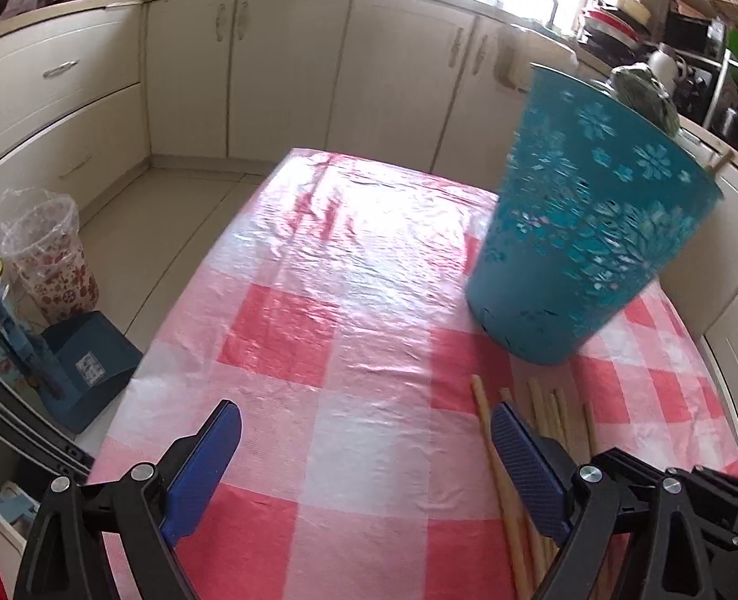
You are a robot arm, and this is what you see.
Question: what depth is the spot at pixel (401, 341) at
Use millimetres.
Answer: 186

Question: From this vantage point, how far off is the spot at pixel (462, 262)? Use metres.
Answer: 0.251

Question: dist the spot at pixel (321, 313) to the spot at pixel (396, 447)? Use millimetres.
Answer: 85

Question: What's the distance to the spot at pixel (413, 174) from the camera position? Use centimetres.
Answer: 34.3

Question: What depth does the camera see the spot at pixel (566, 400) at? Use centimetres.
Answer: 17.8

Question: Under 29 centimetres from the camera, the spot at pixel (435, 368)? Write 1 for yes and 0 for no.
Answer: 1

